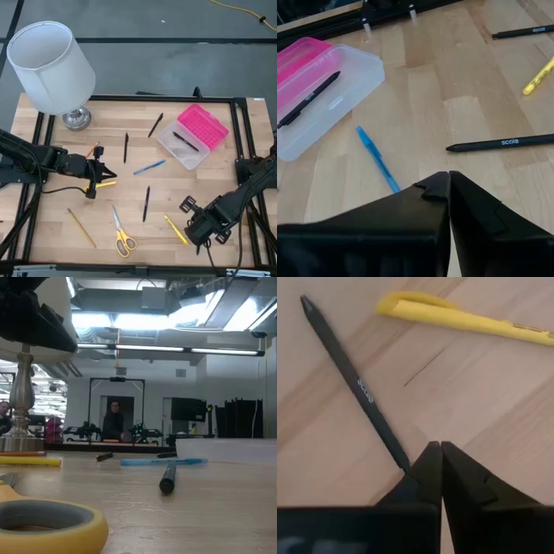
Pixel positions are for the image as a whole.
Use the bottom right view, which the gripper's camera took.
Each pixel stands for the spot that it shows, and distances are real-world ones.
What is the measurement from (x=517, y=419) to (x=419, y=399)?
2.69 inches

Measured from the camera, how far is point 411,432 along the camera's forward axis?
0.533ft

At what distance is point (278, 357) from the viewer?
0.143 metres

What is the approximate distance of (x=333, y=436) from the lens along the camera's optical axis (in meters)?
0.157

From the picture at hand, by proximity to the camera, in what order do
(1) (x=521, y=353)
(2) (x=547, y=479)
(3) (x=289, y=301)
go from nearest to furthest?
(3) (x=289, y=301) → (1) (x=521, y=353) → (2) (x=547, y=479)

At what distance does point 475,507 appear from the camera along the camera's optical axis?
0.197 feet

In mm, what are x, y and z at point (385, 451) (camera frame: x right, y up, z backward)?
(-20, -24, -163)

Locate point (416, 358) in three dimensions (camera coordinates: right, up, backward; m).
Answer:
(0.001, 0.034, -0.151)

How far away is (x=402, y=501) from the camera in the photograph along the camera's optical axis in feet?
0.193

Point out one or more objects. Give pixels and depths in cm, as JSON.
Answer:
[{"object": "black pen", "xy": [353, 381], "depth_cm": 15.1}]

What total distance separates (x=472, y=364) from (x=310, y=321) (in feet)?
0.323

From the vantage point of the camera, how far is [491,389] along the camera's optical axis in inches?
6.36

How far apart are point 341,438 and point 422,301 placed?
97mm

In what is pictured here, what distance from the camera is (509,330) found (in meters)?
0.153

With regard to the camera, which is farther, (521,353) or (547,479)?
(547,479)

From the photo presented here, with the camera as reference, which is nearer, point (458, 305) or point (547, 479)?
point (458, 305)

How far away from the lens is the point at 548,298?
152 millimetres

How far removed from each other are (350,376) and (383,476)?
2.69 inches
